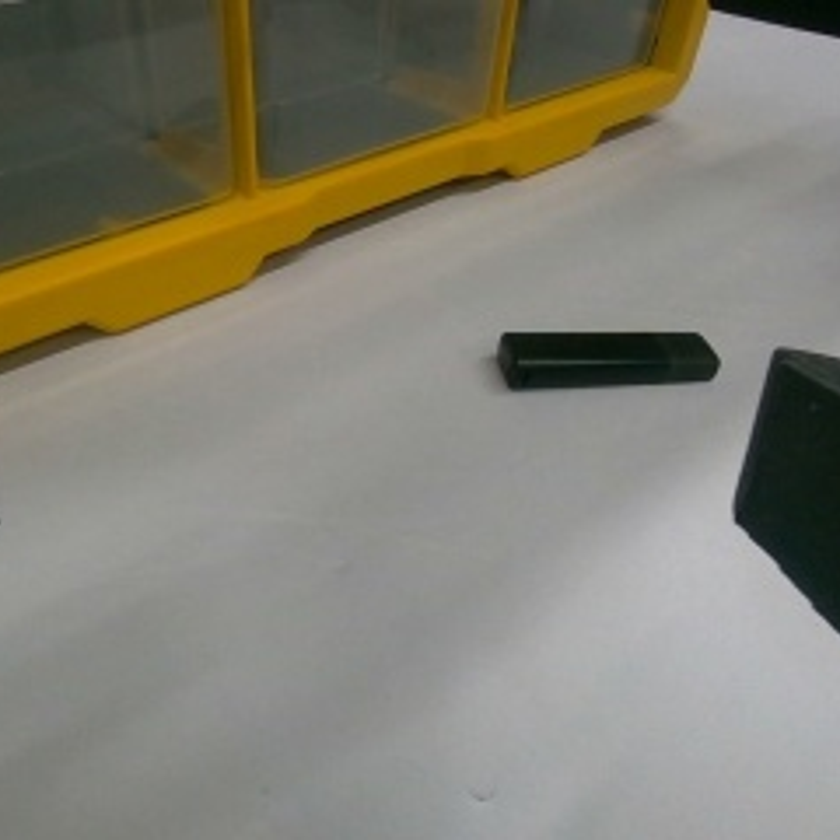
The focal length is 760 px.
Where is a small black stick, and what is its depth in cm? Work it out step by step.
Pixel: (607, 358)
Opposite edges: (498, 362), (719, 362)
Apparent size = 719 − 498 = 221 px
Real size ≈ 6.4 cm
Depth = focal length × real size ÷ apparent size = 760 × 6.4 ÷ 221 = 22.0 cm
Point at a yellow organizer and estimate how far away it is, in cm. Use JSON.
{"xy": [110, 288], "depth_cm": 22.3}
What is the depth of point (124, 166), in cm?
21.8
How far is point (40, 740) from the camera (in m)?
0.138
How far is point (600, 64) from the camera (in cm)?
34.0
